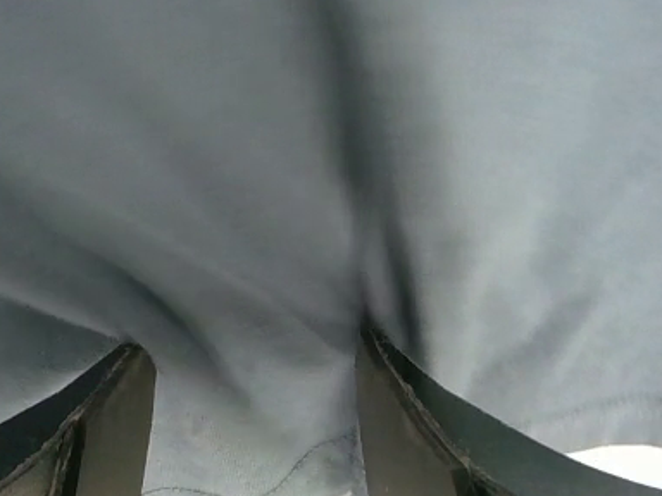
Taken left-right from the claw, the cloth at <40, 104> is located 3.5 cm to the left.
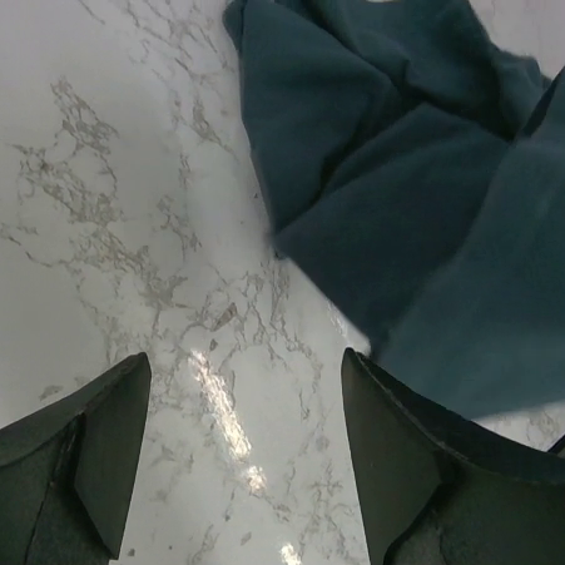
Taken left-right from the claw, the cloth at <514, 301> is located 10.3 cm to the right.
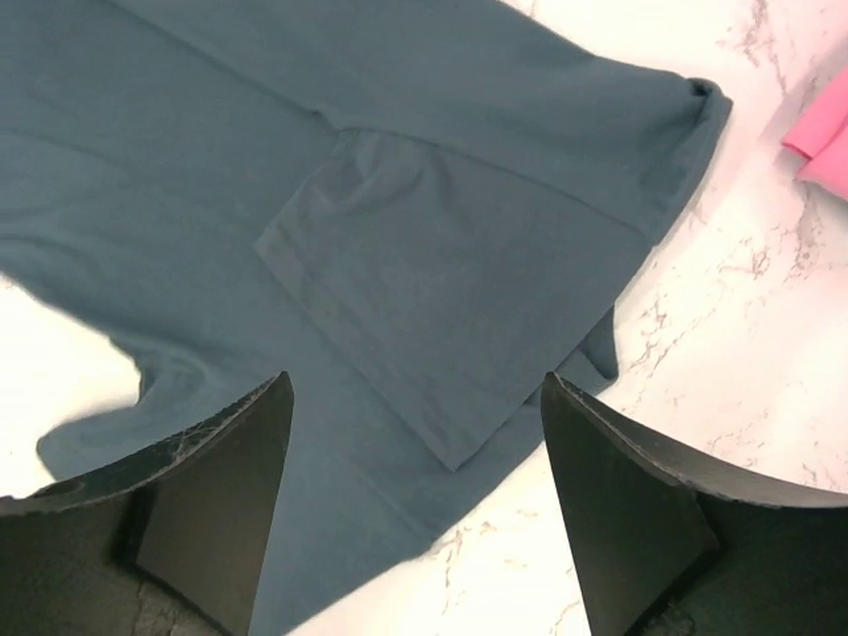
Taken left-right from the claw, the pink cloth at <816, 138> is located 23.9 cm to the right.
